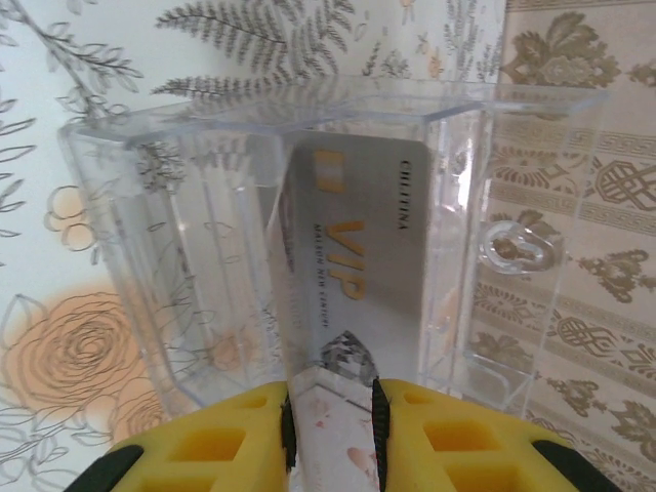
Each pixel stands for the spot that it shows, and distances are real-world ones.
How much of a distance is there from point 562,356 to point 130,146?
394mm

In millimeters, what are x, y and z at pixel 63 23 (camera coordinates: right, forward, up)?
(-65, 96, 54)

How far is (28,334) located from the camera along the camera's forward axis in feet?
0.37

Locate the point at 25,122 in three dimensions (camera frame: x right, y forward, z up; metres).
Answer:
(-0.075, 0.097, 0.030)

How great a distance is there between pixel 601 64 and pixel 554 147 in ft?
0.20

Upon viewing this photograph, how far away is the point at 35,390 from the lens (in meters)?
0.12

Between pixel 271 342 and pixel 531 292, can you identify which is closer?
pixel 271 342

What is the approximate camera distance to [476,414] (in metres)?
0.07

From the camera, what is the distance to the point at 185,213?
13.5 centimetres

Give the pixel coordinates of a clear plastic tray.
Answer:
(154, 256)

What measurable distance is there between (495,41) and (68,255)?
10.06 inches

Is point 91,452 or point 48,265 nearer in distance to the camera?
point 48,265

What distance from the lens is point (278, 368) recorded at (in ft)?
0.61

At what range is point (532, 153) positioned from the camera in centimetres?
30.8

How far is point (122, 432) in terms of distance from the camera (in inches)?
5.66

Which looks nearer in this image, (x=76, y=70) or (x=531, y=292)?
(x=76, y=70)

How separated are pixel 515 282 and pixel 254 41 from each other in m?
0.32

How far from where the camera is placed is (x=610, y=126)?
10.43 inches
